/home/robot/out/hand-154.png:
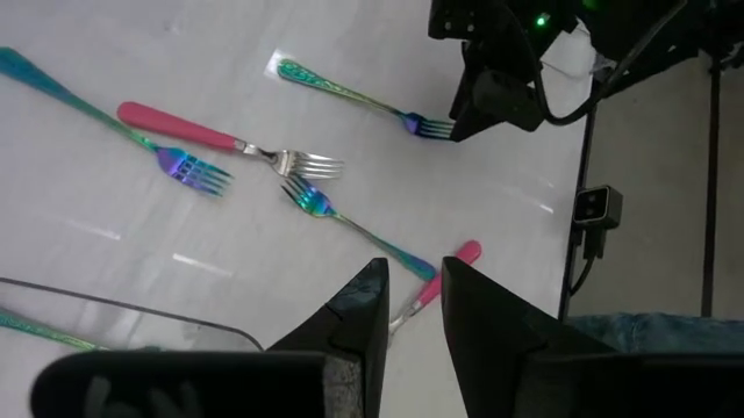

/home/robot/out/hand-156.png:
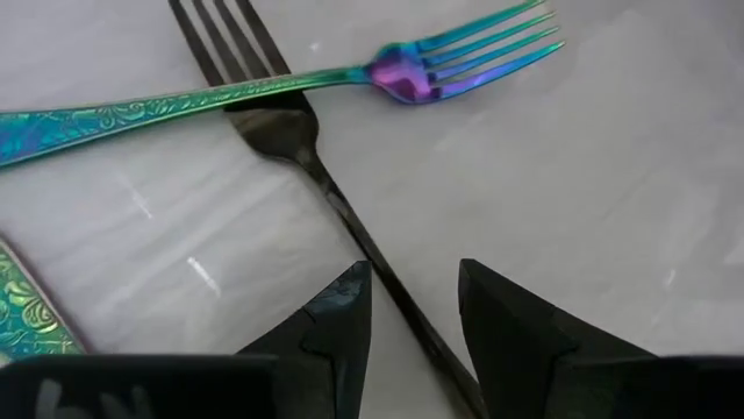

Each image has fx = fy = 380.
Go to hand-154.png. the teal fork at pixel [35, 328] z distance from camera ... 10 in.
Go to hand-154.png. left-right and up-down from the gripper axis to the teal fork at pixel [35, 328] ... 10 in left, 4 in down.
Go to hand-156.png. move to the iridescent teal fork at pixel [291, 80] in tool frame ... 1 in left, 2 in up, 1 in forward.
